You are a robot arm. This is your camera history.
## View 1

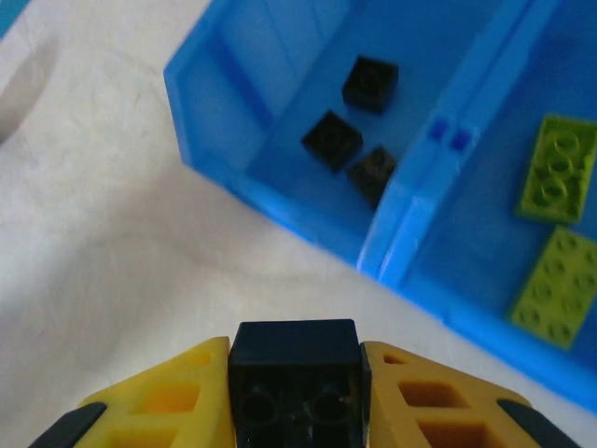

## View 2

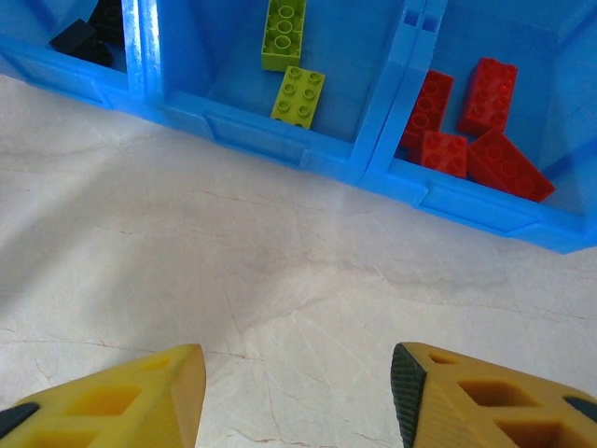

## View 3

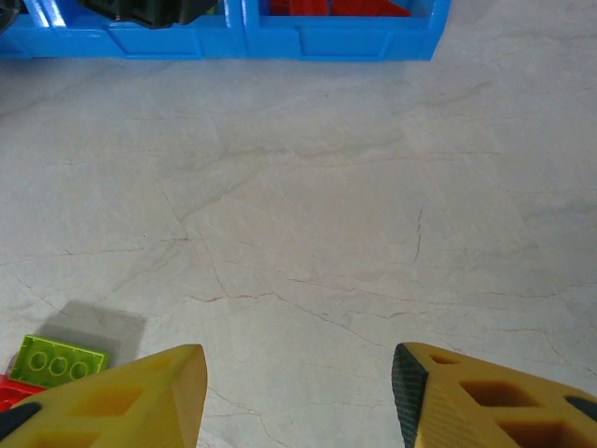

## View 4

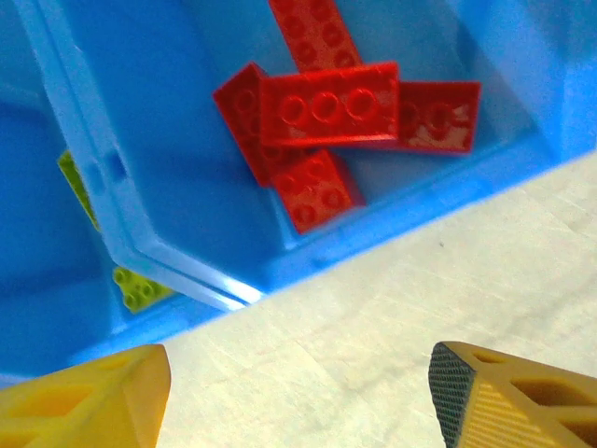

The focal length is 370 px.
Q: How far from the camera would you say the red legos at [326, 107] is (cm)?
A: 16.7 cm
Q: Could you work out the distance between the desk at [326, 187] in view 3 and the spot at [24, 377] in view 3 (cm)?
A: 26.5 cm
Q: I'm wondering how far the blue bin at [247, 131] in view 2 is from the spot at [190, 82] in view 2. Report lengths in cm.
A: 6.9 cm
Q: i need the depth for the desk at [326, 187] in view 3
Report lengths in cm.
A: 30.4 cm
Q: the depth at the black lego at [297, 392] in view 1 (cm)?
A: 8.0 cm
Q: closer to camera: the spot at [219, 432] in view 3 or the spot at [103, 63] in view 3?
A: the spot at [219, 432] in view 3
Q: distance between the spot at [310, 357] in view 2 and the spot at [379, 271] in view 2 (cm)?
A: 7.9 cm
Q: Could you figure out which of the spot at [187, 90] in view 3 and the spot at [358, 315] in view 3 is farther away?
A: the spot at [187, 90] in view 3
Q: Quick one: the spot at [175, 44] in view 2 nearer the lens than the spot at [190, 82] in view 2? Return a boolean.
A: true
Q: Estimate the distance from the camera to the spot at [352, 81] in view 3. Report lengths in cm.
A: 33.0 cm
